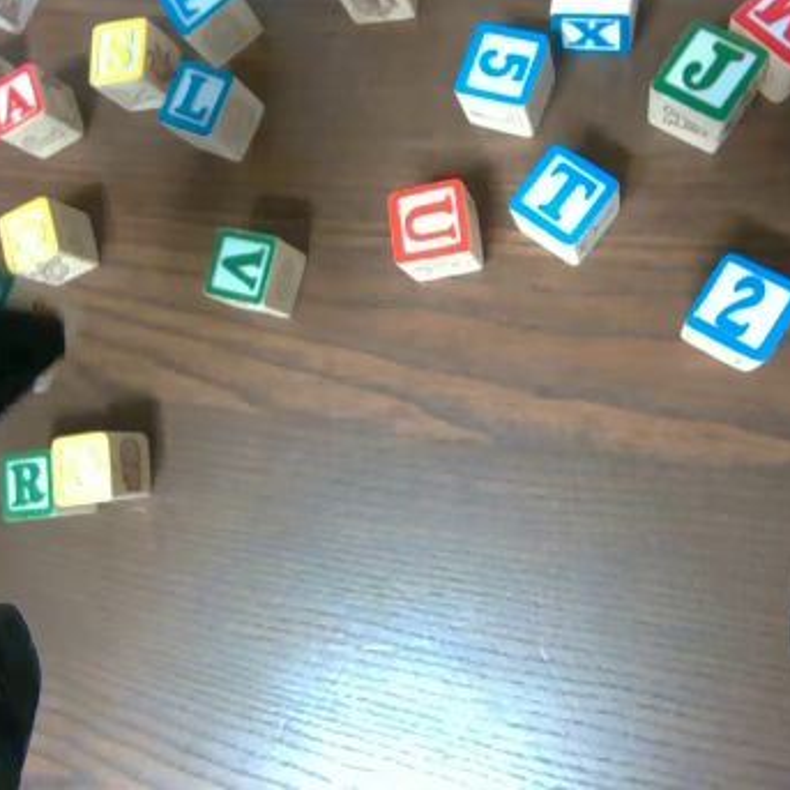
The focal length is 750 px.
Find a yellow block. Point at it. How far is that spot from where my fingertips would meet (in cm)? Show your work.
Where the fingertips would meet: pixel (387, 646), depth ≈ 9.5 cm
Yellow block: pixel (123, 38), depth ≈ 34.4 cm
Ahead = object depth - fingertip depth = 34.4 - 9.5 = 24.9 cm
Right of the fingertips ≈ -12.3 cm
Down from the fingertips ≈ -19.0 cm
Distance = √(ahead² + right² + down²) = √(24.9² + (-12.3)² + (-19.0)²) = 33.6 cm
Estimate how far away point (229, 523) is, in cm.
33.7
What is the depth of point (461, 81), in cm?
29.2
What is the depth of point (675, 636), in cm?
27.7
